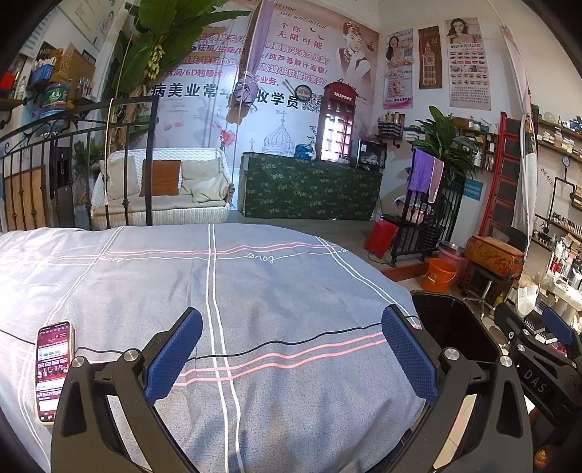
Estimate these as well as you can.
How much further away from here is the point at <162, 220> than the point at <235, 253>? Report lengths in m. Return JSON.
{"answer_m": 0.83}

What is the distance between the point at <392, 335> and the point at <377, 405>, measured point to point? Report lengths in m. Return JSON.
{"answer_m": 0.16}

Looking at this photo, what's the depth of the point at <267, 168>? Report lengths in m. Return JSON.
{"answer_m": 2.36}

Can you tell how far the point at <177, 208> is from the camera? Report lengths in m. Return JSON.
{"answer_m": 1.38}

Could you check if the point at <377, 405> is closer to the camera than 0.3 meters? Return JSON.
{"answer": true}

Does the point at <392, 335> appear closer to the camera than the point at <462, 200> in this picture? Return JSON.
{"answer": true}

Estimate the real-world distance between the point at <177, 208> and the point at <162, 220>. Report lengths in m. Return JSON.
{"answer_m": 0.13}

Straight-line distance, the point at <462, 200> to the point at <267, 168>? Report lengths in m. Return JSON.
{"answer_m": 2.19}

